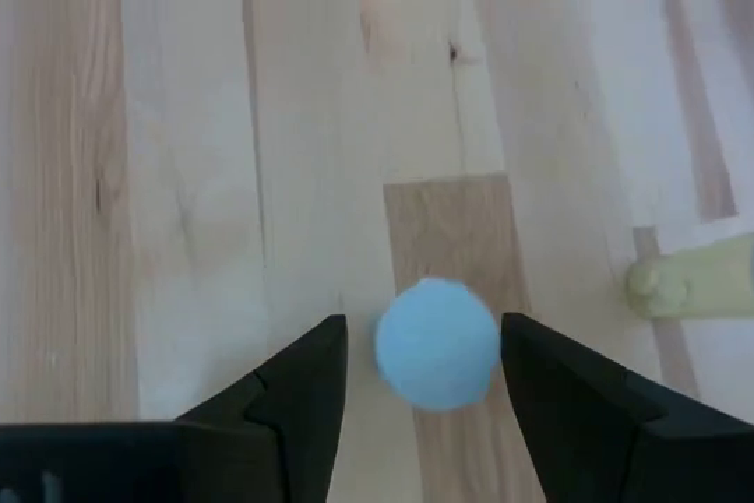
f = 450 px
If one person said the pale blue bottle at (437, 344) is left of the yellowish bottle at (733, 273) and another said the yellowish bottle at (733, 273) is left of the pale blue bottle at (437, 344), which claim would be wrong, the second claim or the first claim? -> the second claim
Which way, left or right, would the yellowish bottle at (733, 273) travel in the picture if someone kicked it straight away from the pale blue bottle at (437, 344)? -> right
